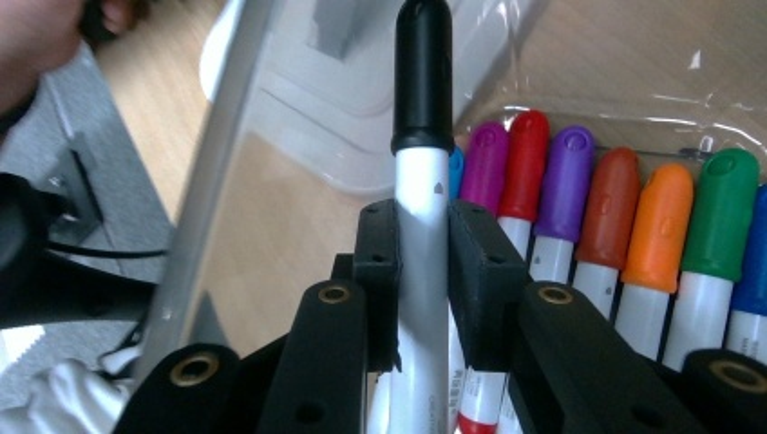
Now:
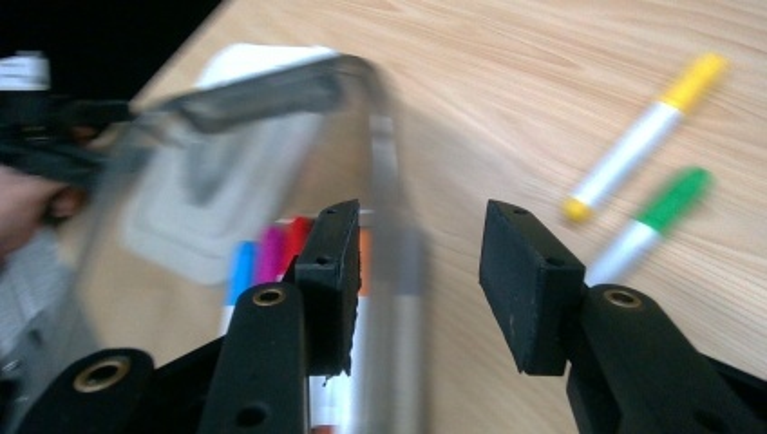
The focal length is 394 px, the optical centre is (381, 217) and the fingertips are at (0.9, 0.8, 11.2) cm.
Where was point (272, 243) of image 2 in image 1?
[487, 153]
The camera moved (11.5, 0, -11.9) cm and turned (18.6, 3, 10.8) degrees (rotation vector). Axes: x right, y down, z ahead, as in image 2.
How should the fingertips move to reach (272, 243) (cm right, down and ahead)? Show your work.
Same point in image 1: (487, 153)
Lens distortion: small
Without the rotation = (487, 153) rotated by (-18.6, -3, -10.8) degrees = (463, 265)
Shift in x = 463 − 272 = 191 px
Pixels from centre = 463 − 381 = 82 px
Depth = (focal length × move right − pixels from centre × move ahead) / shift = (394 × 11.5 − 82 × (-11.9)) / 191 = (4531 − (-975.8)) / 191 = 5506.8 / 191 = 28.8 cm
Right of the camera = (x − centre x) × depth / focal length = (272 − 381) × 28.8 / 394 = -8.0 cm
Down from the camera = (y − centre y) × depth / focal length = (243 − 217) × 28.8 / 394 = 1.9 cm
From the fingertips = (right, down, depth) − fingertips = (-8.0, 1.9, 28.8) − (0.9, 0.8, 11.2) = (-8.9, 1.1, 17.6) cm
Between the fingers? no
